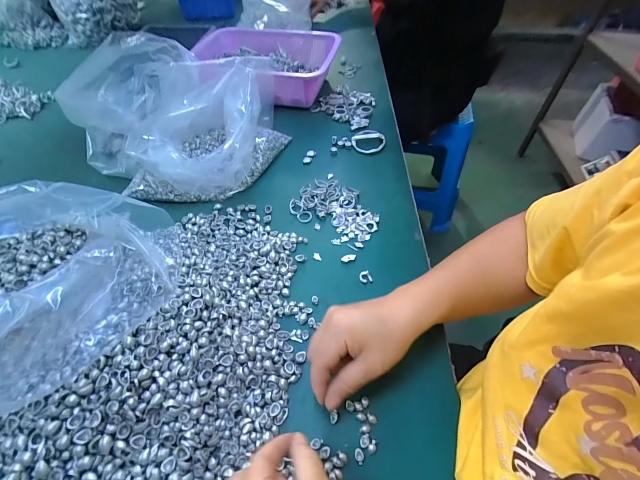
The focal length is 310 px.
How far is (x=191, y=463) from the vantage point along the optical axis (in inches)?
10.41

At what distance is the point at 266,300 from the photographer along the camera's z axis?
0.38 m

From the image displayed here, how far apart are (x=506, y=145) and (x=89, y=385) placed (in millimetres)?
1774

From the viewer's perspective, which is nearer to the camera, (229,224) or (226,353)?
(226,353)

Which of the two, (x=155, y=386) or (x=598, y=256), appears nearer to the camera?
(x=598, y=256)

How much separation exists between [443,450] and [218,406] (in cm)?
20.8

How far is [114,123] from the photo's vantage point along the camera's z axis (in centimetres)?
51.1

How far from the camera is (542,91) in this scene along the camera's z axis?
60.59 inches

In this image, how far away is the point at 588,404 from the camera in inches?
7.02

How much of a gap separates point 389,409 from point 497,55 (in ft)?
3.32

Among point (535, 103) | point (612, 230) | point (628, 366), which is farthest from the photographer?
point (535, 103)

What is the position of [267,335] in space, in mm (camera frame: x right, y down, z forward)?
(-58, 105, 346)

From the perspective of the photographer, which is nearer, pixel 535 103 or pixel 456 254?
pixel 456 254

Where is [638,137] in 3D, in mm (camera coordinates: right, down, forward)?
(1098, -353, 1086)

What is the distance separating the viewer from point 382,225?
0.45m

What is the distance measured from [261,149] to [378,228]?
0.24 metres

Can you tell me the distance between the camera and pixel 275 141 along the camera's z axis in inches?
21.94

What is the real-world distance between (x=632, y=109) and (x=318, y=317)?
137.2 centimetres

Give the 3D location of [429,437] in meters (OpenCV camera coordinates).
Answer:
(0.100, 0.180, 0.287)

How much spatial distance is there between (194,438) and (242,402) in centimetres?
4.8

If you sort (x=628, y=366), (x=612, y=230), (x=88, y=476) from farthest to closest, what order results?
(x=88, y=476) → (x=612, y=230) → (x=628, y=366)

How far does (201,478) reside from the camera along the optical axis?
266 millimetres

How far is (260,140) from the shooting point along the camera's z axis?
0.54 meters
